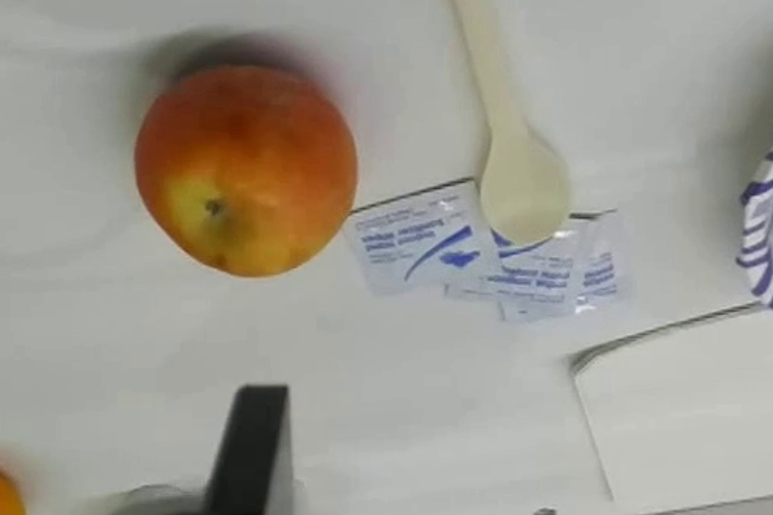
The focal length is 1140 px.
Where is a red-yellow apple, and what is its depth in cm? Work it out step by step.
Pixel: (244, 158)
Endpoints: (135, 171), (356, 171)
Apparent span = 356 - 135 = 221 px
Actual span ≈ 7.5 cm
Distance from the camera = focal length × actual span / apparent span = 1140 × 7.5 / 221 = 38.7 cm
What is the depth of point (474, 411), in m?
0.548
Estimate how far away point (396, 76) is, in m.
0.414
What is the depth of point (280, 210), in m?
0.378
